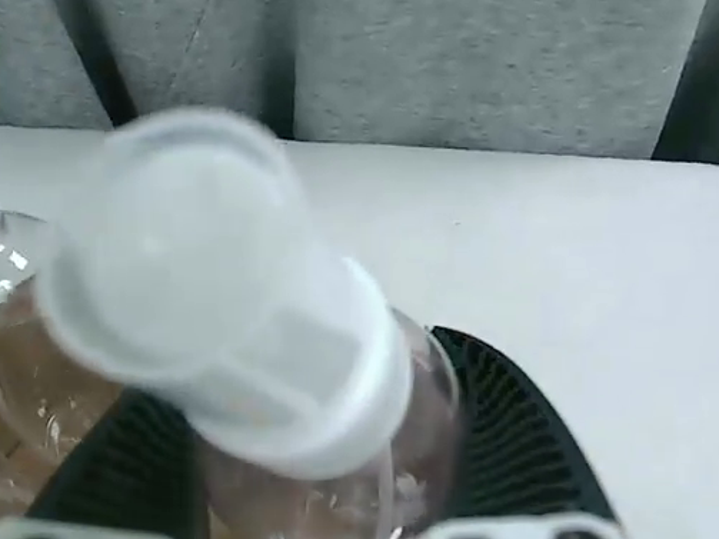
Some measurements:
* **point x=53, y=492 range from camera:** 3.3in
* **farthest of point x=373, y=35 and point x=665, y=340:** point x=373, y=35
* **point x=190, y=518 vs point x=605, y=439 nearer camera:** point x=190, y=518
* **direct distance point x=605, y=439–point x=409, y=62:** 8.3in
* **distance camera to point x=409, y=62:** 13.5in
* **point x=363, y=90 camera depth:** 14.1in
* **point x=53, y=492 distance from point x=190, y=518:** 0.7in
